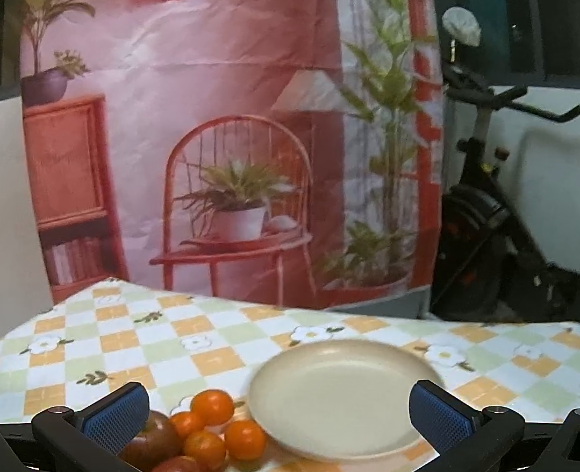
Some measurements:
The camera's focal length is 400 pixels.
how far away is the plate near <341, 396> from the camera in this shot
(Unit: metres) approximately 0.389 m
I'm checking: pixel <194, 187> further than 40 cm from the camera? yes
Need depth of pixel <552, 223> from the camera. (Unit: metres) approximately 1.280 m
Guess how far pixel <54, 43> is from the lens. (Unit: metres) approximately 0.769 m
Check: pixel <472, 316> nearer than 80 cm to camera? no
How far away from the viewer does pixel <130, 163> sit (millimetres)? approximately 923 mm
